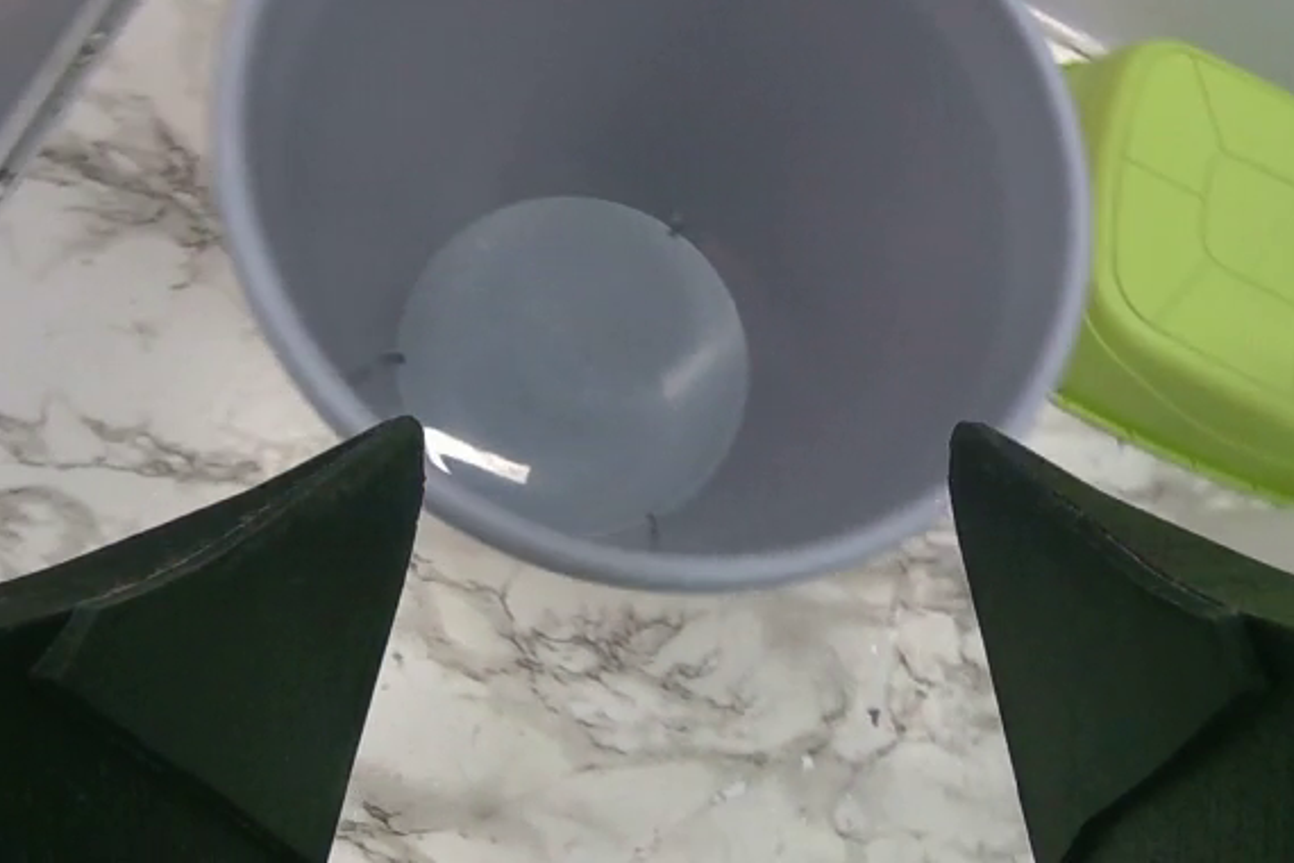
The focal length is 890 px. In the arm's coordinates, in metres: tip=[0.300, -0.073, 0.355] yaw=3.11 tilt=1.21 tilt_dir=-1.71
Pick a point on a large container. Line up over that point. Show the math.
Large container: pixel (654, 160)
Spot straight below the gripper: (521, 564)
Error right in the image ~ 0.047 m
Error up in the image ~ 0.198 m
Image right, in the arm's axes = (cos(yaw), sin(yaw)) = (cos(3.11), sin(3.11)) = (-1.000, 0.032)
Image up, in the arm's axes = (-sin(yaw), cos(yaw)) = (-0.032, -1.000)
Move = error right * image right + error up * image up = 0.047 * (-1.000, 0.032) + 0.198 * (-0.032, -1.000) = (-0.053, -0.196) m
New position = tip + move = (0.300, -0.073) + (-0.053, -0.196) = (0.247, -0.269) m
Length of the move = sqrt((-0.053)**2 + (-0.196)**2) = 0.203 m
Lined up already (within 0.02 m)? 0.203 >= 0.02, so no
